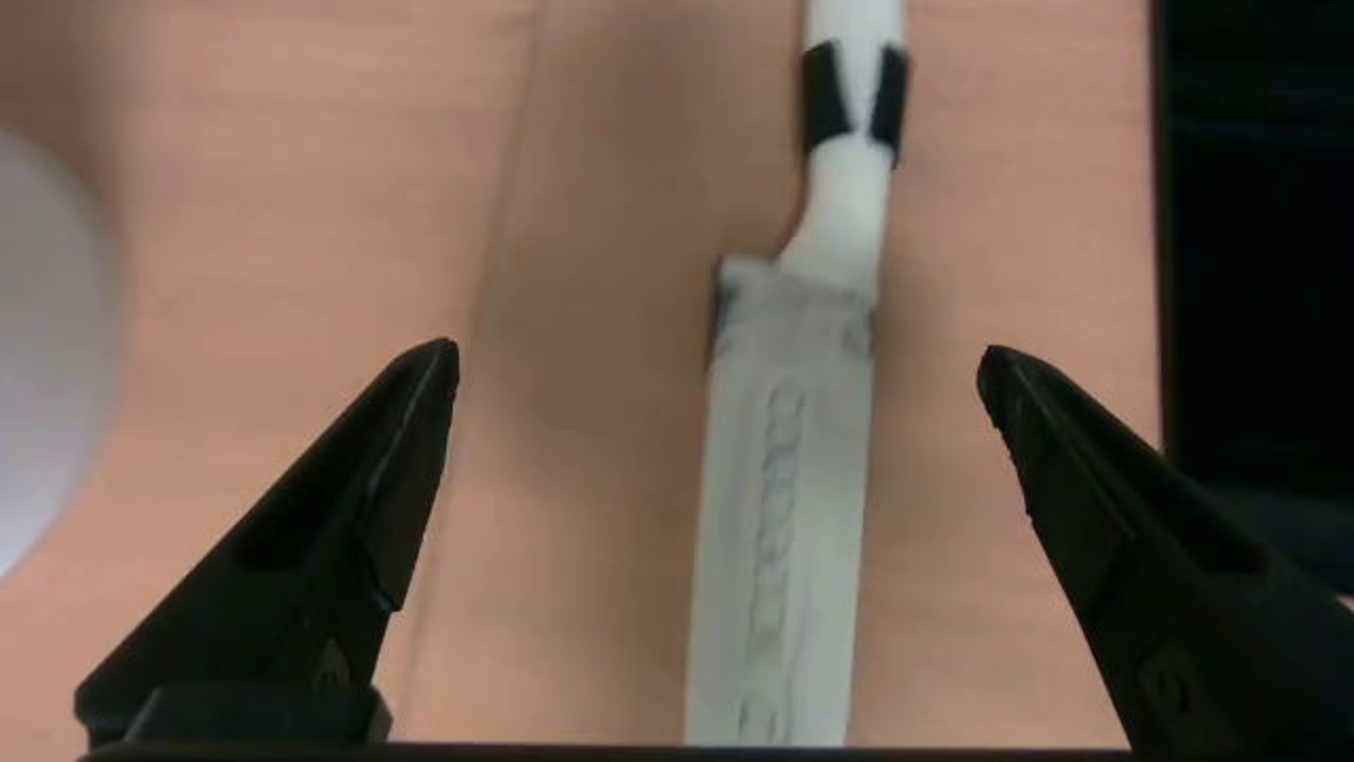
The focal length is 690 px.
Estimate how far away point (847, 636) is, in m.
0.181
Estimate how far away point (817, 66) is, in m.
0.220
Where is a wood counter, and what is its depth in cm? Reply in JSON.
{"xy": [318, 172], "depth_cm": 23.2}
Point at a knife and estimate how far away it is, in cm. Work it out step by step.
Position in the image: (788, 528)
Endpoints: (710, 364), (872, 379)
Span in the image = sqrt((872 - 710)^2 + (379 - 364)^2) = 163 px
Actual span ≈ 4.7 cm
Depth = focal length * actual span / span in the image = 690 * 4.7 / 163 = 19.9 cm
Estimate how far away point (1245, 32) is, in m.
0.227
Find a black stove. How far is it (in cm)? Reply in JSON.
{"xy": [1259, 212], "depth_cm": 21.7}
